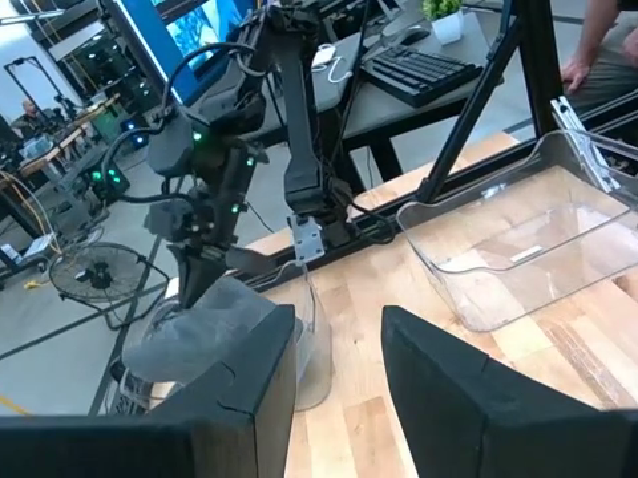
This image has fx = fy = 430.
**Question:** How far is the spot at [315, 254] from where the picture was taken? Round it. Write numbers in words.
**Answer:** Seventy-three centimetres

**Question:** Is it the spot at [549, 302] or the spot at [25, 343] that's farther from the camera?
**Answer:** The spot at [25, 343]

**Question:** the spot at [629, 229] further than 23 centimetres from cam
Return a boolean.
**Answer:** True

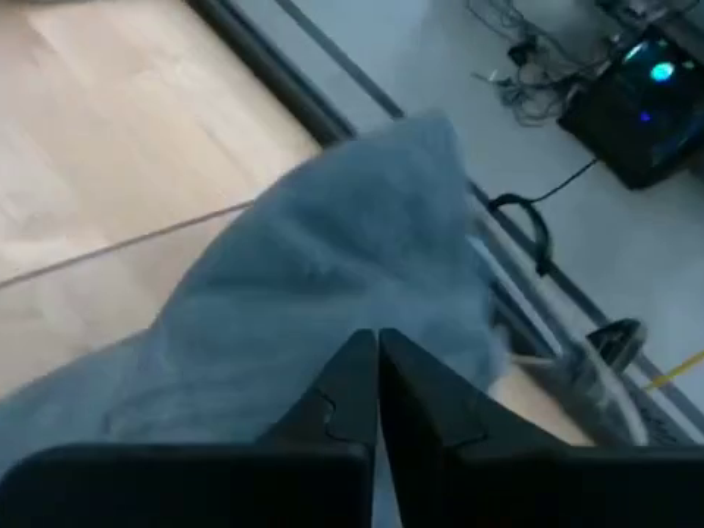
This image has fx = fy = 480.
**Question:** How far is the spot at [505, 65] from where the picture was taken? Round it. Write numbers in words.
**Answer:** Two hundred twenty-nine centimetres

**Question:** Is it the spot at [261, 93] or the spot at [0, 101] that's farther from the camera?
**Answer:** The spot at [261, 93]

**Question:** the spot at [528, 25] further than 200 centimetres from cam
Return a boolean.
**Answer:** True

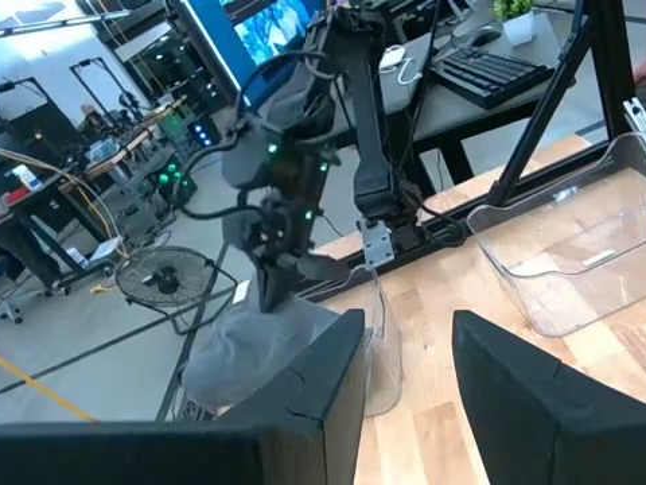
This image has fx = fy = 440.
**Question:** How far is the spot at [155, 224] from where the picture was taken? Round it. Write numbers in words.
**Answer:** Five hundred two centimetres

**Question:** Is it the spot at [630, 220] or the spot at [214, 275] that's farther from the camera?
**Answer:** The spot at [214, 275]

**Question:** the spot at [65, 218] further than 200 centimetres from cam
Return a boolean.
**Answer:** True

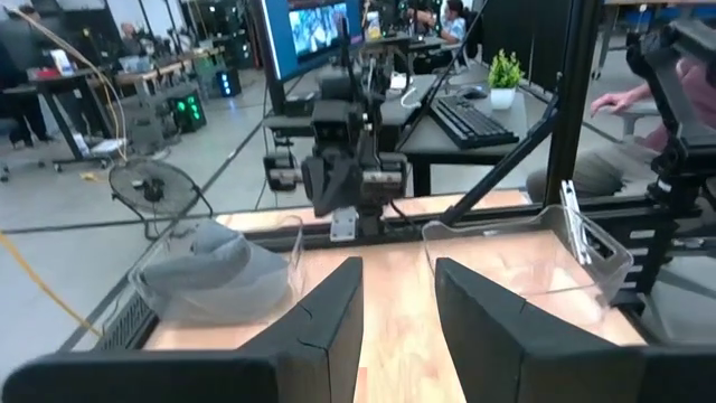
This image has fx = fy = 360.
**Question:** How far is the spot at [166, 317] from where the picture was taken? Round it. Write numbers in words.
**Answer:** Fifty-nine centimetres

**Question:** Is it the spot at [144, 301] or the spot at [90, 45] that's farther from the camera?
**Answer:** The spot at [90, 45]

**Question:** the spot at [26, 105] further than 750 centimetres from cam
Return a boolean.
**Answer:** False

